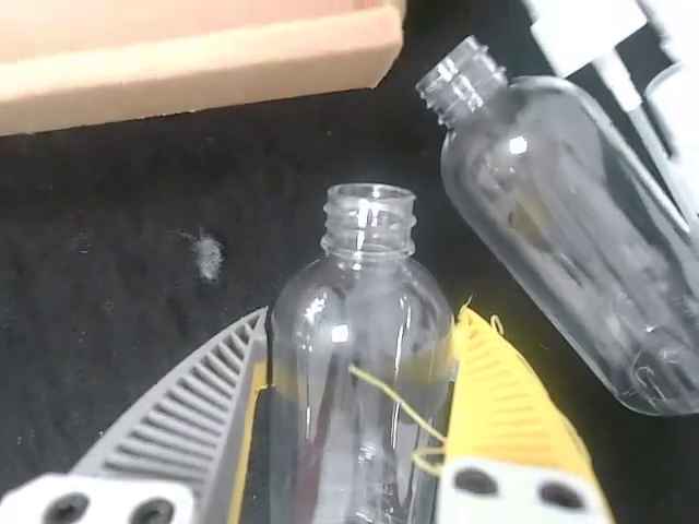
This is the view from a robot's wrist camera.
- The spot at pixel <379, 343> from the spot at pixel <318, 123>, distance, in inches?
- Looks like 2.9 inches.
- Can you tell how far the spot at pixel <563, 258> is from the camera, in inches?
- Estimated at 5.1 inches.
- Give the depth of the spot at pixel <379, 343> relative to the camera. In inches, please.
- Maybe 4.3 inches.
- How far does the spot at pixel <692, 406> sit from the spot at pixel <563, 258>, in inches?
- approx 2.1 inches
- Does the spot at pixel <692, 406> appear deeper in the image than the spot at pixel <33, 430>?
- Nope.
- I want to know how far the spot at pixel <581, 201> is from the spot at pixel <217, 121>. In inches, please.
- Close to 4.1 inches.
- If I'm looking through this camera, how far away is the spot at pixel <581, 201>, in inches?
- Maybe 4.8 inches.
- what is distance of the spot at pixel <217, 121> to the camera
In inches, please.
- Its depth is about 6.0 inches.
